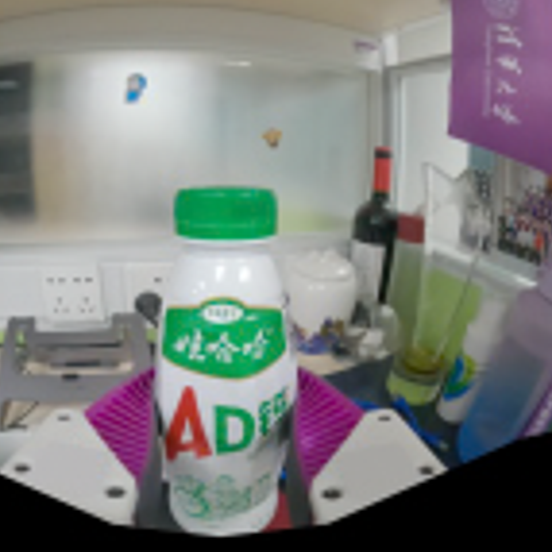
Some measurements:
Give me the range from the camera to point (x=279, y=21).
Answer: about 37.1 cm
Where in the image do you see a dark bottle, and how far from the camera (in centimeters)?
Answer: (x=376, y=245), 46.8 cm
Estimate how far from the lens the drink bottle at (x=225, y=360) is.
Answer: about 9.6 cm
